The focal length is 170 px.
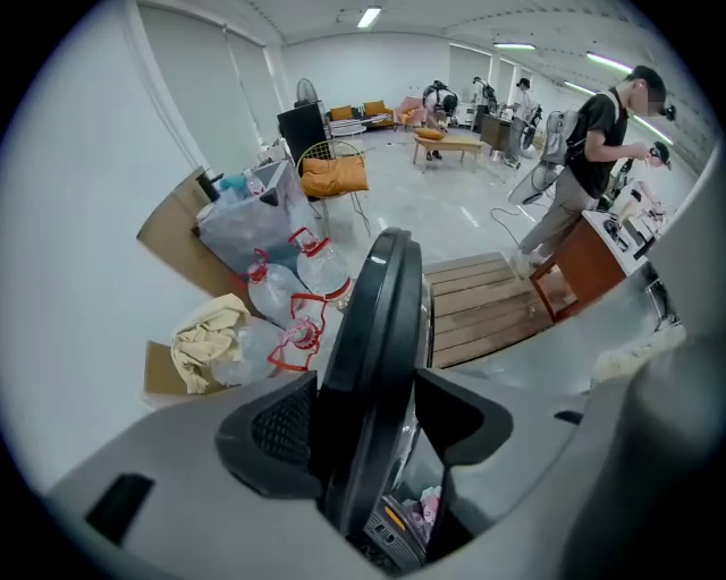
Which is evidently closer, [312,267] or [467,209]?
[312,267]

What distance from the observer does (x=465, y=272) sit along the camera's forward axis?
1138 millimetres

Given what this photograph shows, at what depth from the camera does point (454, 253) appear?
135.6cm

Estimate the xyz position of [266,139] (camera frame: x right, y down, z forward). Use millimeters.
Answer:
(-1638, -2480, 2090)

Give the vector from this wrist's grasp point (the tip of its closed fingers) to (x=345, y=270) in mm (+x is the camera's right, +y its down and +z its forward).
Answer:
(-108, -148, 800)

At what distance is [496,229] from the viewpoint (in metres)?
1.45

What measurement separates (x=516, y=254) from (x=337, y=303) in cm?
157.2

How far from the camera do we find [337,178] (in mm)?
1144

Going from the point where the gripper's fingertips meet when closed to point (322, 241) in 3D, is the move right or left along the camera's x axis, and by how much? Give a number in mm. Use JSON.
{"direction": "left", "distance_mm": 184}

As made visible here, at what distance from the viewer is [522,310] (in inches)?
33.27

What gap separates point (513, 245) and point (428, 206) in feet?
3.18

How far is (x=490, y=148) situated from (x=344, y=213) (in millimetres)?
3474

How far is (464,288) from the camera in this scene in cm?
106.4

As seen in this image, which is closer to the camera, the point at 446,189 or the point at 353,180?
the point at 353,180

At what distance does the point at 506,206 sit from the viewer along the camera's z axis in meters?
1.64

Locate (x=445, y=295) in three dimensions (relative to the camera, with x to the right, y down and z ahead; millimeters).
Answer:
(526, 47, 1050)

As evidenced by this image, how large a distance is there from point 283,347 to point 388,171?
2.71 m

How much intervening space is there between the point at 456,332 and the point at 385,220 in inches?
50.35

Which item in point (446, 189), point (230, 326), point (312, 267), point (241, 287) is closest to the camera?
point (230, 326)

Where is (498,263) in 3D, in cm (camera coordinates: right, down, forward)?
(106.0, -19.3, 114.3)

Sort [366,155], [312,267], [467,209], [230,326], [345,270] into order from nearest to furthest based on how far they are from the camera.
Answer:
[230,326] → [312,267] → [345,270] → [467,209] → [366,155]

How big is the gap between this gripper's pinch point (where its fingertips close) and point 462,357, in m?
0.90

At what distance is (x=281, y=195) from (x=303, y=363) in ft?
2.50

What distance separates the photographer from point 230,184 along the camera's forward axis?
0.82 metres

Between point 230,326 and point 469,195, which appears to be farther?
point 469,195

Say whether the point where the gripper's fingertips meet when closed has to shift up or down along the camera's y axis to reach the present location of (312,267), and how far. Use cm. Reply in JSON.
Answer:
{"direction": "up", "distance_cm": 14.5}

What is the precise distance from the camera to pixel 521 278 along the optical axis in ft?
3.38
